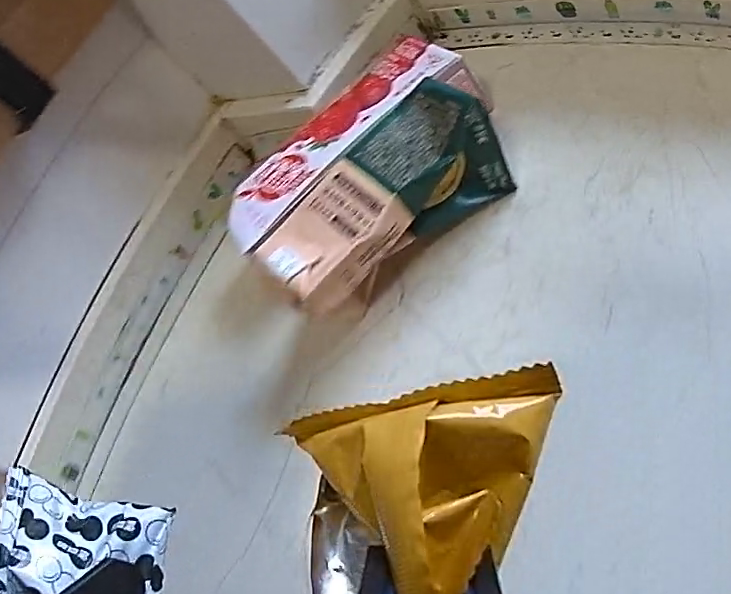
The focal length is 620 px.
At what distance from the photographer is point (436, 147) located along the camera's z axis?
229mm

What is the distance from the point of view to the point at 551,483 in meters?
0.180

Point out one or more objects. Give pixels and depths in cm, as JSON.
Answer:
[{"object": "dark green packet", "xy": [465, 166], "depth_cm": 24.4}, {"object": "crumpled yellow wrapper", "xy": [455, 476], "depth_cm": 11.1}]

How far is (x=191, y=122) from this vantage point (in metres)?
0.364

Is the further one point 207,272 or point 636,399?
point 207,272

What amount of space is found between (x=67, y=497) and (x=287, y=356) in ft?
0.412

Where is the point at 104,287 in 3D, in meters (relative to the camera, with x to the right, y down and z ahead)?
(-0.152, -0.010, 0.336)

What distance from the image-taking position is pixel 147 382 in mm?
331

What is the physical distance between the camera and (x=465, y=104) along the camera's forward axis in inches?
8.69

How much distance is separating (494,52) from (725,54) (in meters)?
0.125

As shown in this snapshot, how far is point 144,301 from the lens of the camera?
0.347 metres

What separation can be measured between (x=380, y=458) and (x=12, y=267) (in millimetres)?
275

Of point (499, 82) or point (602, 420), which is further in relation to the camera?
point (499, 82)

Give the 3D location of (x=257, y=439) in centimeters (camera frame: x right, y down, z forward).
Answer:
(-4.8, 6.1, 26.1)

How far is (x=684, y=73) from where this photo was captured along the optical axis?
0.775ft

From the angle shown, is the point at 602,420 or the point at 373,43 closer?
the point at 602,420

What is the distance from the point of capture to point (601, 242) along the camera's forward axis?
215 mm

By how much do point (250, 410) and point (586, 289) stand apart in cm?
15.5
